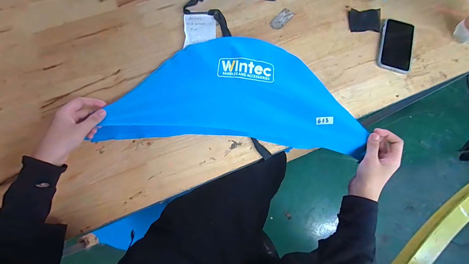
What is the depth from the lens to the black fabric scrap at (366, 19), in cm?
53.1
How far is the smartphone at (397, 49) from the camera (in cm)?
51.0
